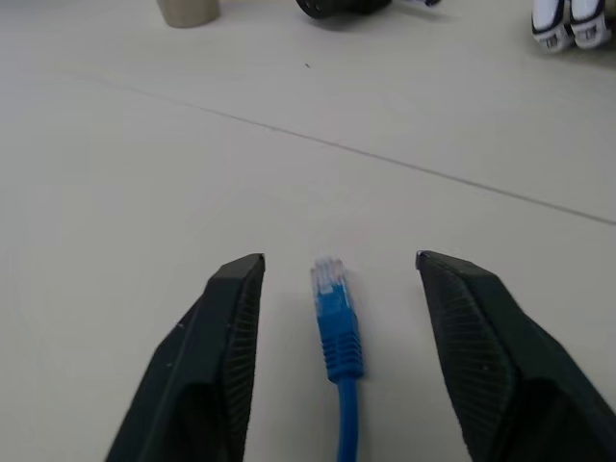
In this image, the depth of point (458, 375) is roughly 7.5 cm.
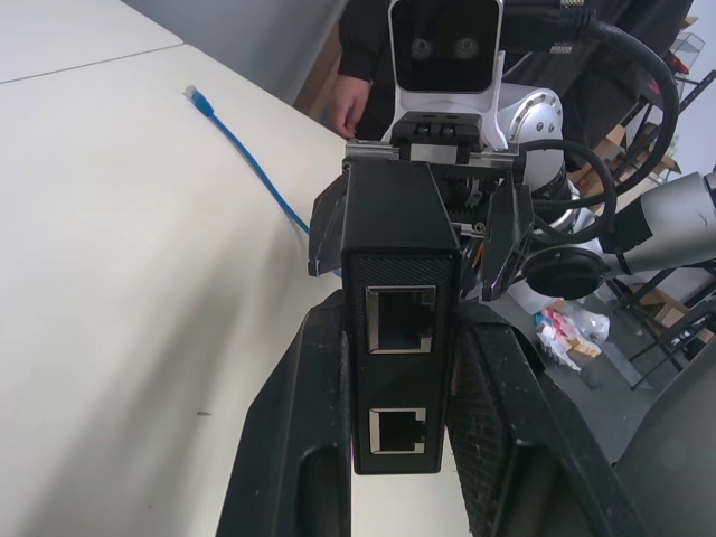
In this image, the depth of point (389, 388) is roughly 8.6 cm.
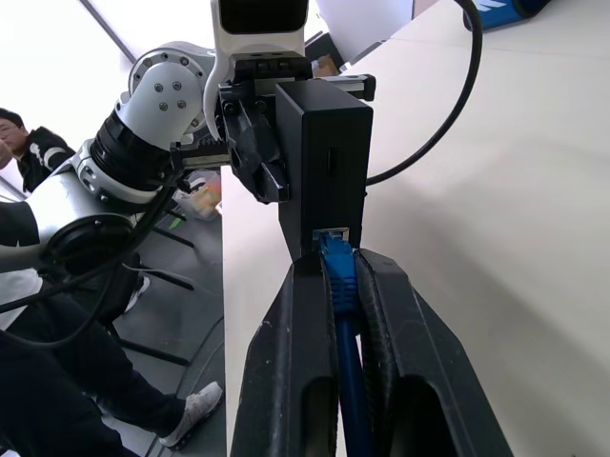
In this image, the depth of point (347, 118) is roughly 9.8 cm.
